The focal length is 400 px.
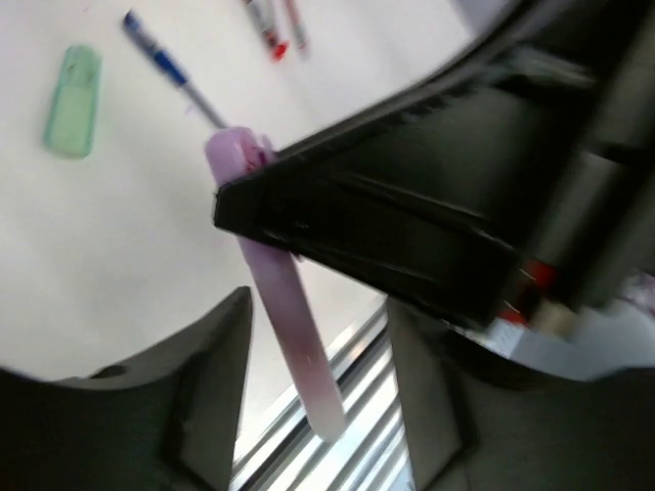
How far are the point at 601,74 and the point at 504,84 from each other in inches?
0.69

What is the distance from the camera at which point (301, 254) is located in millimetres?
110

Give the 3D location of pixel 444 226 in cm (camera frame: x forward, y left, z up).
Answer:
(10.1, -2.9, 0.6)

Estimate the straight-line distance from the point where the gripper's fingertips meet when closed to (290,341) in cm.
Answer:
2.2

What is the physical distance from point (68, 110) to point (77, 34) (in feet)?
0.226

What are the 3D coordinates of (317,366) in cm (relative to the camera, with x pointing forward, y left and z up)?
(13.8, 0.4, -4.1)

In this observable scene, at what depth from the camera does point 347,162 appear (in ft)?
0.332

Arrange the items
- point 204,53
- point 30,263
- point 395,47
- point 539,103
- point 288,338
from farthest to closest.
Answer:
1. point 395,47
2. point 204,53
3. point 30,263
4. point 288,338
5. point 539,103

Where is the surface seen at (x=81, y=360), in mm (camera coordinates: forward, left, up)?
(250, 157, -70)

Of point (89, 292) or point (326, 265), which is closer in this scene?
point (326, 265)

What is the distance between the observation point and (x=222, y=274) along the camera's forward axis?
311mm

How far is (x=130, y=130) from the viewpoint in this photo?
0.297 metres

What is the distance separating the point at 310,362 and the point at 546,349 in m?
0.489

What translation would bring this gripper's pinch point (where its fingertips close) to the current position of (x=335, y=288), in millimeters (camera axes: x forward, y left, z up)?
(217, -7, -17)

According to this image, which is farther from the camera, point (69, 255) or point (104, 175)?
point (104, 175)

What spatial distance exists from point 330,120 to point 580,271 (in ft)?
1.144

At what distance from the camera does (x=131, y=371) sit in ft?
0.243

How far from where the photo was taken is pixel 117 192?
11.14 inches

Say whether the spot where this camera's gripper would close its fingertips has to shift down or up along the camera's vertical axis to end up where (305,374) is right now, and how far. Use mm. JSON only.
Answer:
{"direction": "down", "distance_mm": 24}

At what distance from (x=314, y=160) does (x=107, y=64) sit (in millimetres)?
281

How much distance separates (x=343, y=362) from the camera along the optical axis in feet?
1.164

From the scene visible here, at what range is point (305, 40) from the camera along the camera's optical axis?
0.406 m

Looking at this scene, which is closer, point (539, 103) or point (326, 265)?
point (539, 103)

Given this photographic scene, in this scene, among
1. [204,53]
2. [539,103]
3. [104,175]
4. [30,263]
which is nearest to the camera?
[539,103]

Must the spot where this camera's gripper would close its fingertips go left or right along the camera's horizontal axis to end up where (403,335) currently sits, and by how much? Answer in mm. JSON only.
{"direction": "right", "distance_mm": 24}

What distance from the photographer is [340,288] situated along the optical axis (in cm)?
36.9

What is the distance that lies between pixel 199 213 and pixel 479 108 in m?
0.261
